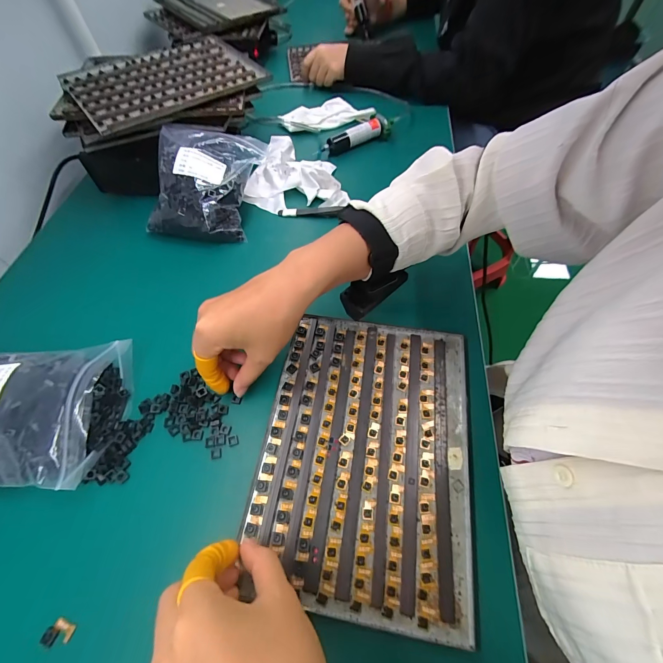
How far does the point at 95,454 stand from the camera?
0.286 meters

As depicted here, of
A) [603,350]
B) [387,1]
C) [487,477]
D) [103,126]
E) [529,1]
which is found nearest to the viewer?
[603,350]

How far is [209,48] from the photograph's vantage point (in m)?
0.521

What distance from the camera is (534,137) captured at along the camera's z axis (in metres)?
0.247

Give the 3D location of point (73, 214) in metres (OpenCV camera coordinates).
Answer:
(-0.383, -0.173, 0.481)

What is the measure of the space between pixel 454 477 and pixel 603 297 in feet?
0.585

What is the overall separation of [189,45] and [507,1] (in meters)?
0.511

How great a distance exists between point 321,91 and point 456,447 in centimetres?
71.0

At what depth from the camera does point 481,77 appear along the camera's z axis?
60.4 centimetres

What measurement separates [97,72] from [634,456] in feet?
2.387

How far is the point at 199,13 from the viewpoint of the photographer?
66.8 cm

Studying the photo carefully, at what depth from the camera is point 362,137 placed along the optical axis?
1.747 ft

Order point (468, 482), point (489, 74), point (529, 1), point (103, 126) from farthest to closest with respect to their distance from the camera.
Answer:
point (489, 74), point (529, 1), point (103, 126), point (468, 482)

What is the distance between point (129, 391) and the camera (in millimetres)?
325

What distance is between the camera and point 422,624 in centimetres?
22.9

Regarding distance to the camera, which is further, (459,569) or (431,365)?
(431,365)

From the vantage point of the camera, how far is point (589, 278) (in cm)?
23.4

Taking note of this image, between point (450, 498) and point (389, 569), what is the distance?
0.239 feet

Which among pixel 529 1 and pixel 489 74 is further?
pixel 489 74

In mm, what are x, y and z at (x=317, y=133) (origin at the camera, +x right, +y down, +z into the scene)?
(-24, -332, 545)

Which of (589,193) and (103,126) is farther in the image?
(103,126)

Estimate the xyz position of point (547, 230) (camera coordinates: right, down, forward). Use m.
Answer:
(0.174, -0.081, 0.261)

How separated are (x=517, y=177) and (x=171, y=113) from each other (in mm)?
432
